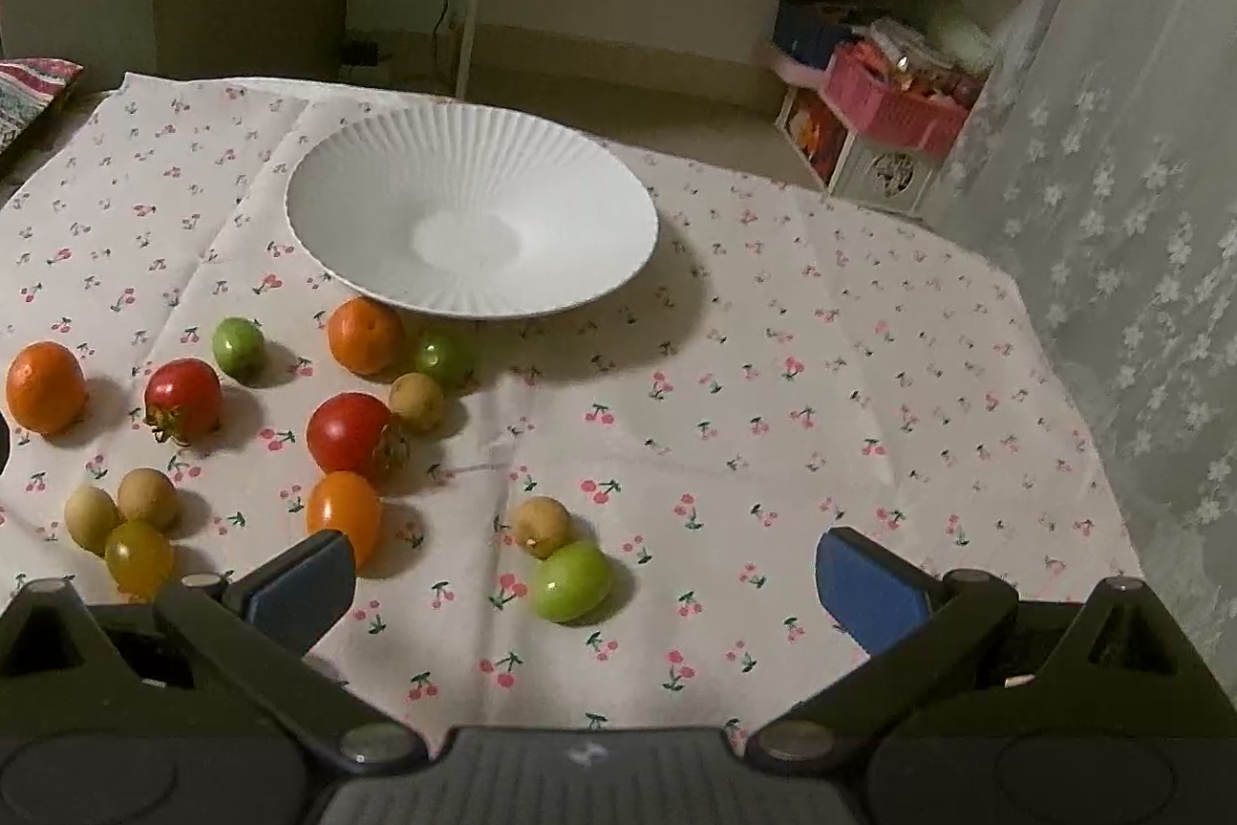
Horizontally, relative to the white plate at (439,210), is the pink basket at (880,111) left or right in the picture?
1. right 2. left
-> 1
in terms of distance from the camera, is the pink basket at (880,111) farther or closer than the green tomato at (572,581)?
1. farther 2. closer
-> 1
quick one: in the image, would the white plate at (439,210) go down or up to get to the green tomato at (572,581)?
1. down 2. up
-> 1
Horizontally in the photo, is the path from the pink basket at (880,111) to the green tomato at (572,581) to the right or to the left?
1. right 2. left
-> 2
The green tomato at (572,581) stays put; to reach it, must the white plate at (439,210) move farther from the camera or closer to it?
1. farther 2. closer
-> 2
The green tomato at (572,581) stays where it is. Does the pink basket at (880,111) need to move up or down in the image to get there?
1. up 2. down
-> 2
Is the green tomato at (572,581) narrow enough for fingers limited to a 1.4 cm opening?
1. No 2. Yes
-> 1
